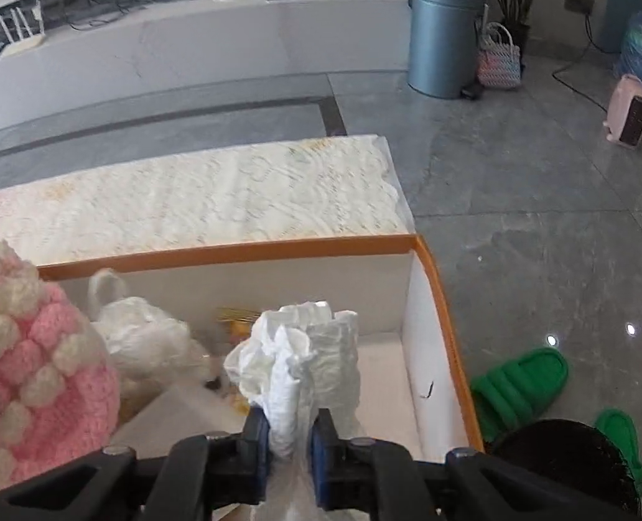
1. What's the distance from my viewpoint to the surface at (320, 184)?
Roughly 53 cm from the viewpoint.
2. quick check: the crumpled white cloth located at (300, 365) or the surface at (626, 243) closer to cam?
Going with the crumpled white cloth located at (300, 365).
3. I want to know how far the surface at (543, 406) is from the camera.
About 74 cm from the camera.
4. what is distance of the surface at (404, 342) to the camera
I'd say 36 cm.
